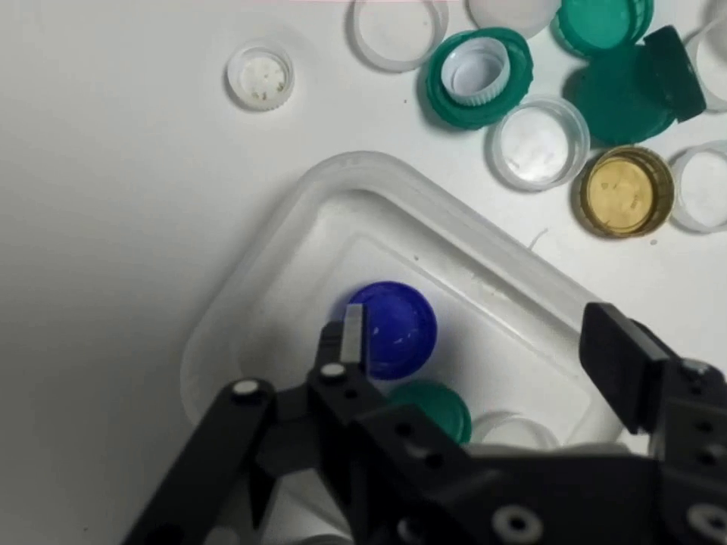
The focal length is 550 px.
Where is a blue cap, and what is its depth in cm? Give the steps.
Location: (401, 320)
Opposite edges: (384, 282), (410, 374)
Apparent span = √((410 − 384)² + (374 − 282)²) = 96 px
Physical span ≈ 4.0 cm
Distance from the camera = focal length × physical span ÷ apparent span = 550 × 4.0 ÷ 96 = 22.9 cm
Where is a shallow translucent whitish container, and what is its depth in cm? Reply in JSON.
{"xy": [367, 225], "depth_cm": 23.9}
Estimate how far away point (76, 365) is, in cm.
23.1
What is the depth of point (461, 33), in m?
0.231
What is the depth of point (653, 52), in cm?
22.1
